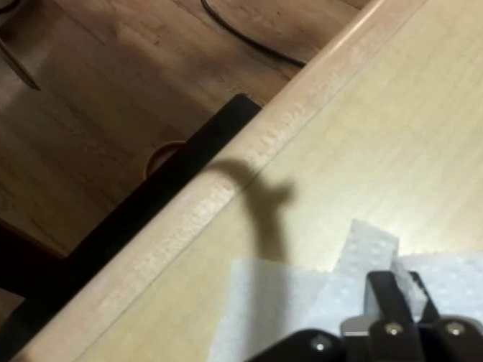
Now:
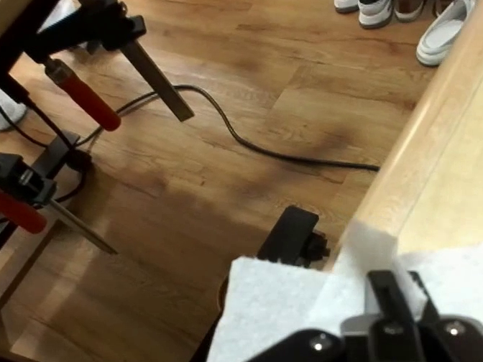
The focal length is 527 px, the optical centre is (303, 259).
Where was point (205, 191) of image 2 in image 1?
[157, 52]
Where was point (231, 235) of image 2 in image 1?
[174, 107]
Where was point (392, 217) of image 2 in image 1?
[290, 123]
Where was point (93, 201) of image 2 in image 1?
[31, 27]
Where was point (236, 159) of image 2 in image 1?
[198, 28]
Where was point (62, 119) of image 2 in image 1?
out of view
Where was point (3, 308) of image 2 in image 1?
out of view
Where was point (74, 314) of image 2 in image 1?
out of view
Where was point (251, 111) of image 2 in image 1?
out of view
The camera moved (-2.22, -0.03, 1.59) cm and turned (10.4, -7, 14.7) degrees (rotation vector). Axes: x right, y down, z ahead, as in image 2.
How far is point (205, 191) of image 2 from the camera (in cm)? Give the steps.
In image 1: (157, 52)
Lens distortion: small
Without the rotation = (157, 52) rotated by (-10.4, 7, -14.7) degrees = (197, 191)
Disparity in x = 197 - 205 = -8 px, too small to triangulate
Depth ≈ 126.2 cm
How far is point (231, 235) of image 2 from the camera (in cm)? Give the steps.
In image 1: (174, 107)
Lens distortion: small
Without the rotation = (174, 107) rotated by (-10.4, 7, -14.7) degrees = (222, 235)
Disparity in x = 222 - 231 = -9 px, too small to triangulate
Depth ≈ 117.7 cm
